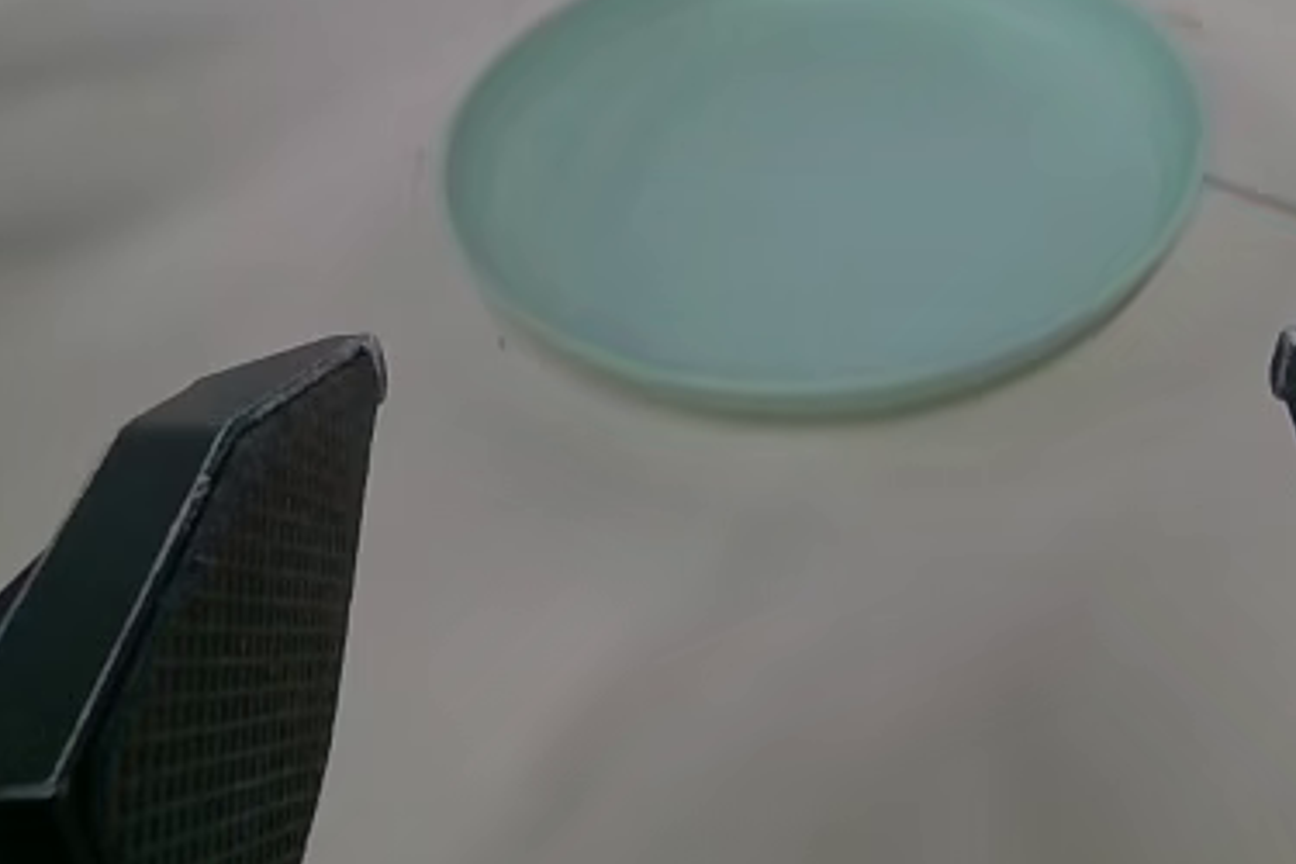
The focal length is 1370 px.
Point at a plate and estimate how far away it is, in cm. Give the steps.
Position in the image: (824, 160)
Edges: (444, 174), (1200, 174)
Apparent span = 1200 - 444 = 756 px
Actual span ≈ 19.0 cm
Distance = focal length · actual span / apparent span = 1370 · 19.0 / 756 = 34.4 cm
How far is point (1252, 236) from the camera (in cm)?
32.4
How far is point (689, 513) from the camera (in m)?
0.285
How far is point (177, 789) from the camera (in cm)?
6.5
